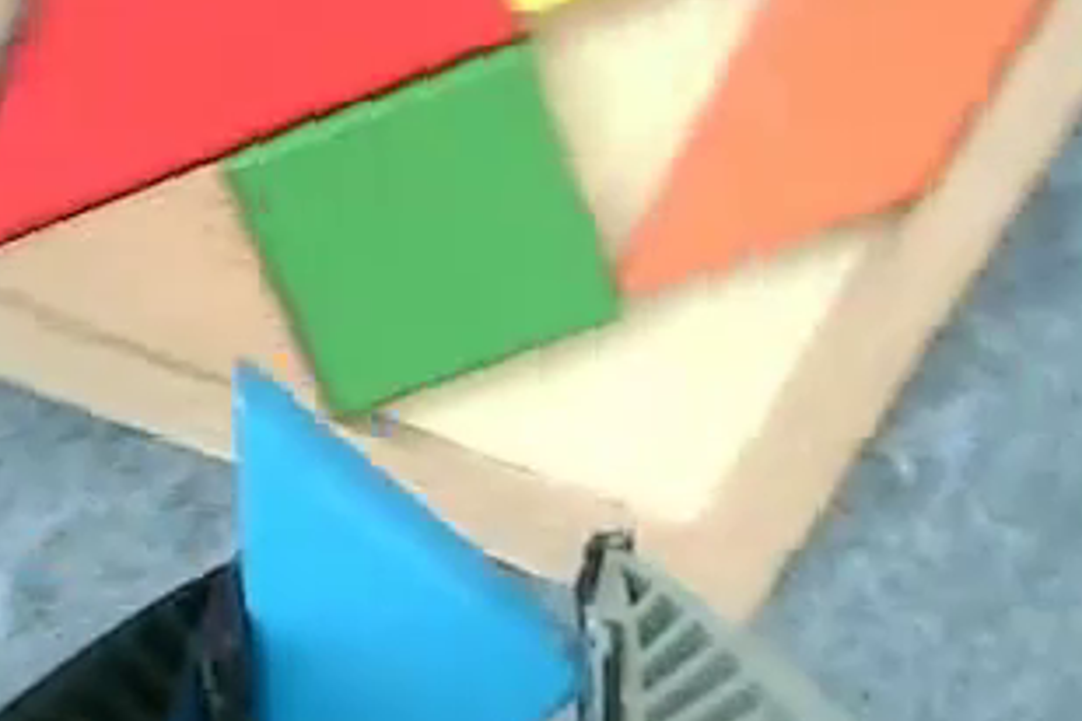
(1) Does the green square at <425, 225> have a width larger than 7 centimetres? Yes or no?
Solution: No
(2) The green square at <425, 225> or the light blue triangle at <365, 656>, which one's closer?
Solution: The light blue triangle is closer.
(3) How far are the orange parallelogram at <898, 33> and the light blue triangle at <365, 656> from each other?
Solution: 9.4 centimetres
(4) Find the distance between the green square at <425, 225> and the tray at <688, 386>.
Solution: 4.2 centimetres
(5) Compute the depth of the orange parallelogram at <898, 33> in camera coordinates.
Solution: The depth is 17.0 centimetres.
